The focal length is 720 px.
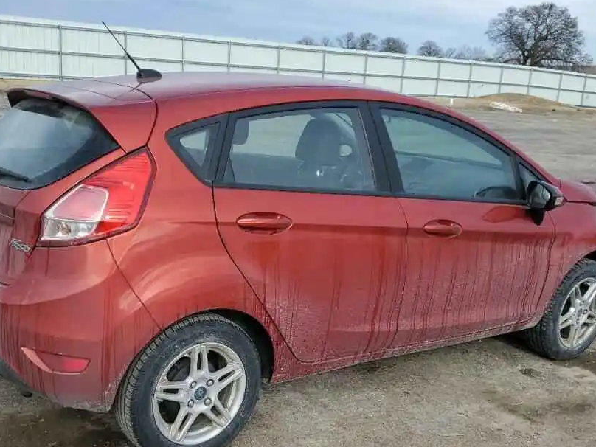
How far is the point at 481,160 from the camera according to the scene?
4.22m

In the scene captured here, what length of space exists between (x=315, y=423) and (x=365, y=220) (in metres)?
1.09

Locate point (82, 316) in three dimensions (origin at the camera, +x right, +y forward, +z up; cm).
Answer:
(-86, 280, -37)

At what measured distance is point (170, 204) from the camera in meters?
2.96

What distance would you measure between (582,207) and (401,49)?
71674mm

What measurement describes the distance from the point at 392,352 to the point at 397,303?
0.33 metres

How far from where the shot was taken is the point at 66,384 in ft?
9.41

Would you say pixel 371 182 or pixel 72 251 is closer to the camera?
pixel 72 251

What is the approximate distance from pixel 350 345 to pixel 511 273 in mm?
1180

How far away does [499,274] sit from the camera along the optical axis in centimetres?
423

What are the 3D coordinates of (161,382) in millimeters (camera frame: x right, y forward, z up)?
(-587, 3041, -683)

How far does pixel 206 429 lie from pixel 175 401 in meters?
0.21

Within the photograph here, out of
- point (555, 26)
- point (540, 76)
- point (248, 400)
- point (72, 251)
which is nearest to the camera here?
point (72, 251)

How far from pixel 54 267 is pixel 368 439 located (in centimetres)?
178

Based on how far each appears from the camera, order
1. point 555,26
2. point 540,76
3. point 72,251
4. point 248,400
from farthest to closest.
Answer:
point 555,26 → point 540,76 → point 248,400 → point 72,251

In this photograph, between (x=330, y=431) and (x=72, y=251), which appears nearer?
(x=72, y=251)

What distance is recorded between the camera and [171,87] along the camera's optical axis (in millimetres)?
3370

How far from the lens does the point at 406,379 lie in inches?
171

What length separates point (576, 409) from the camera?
4.14 meters

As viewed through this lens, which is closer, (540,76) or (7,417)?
(7,417)

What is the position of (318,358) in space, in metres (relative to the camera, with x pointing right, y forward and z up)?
(0.10, 3.60, -0.67)

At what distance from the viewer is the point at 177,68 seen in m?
38.4

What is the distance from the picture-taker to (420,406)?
4.01 metres
